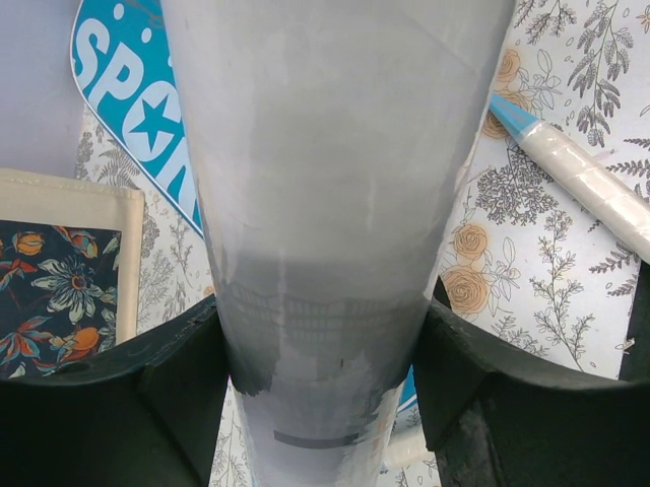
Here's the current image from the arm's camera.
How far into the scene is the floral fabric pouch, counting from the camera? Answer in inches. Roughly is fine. 17
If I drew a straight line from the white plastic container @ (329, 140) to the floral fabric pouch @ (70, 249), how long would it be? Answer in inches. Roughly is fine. 19
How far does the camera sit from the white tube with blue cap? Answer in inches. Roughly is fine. 10
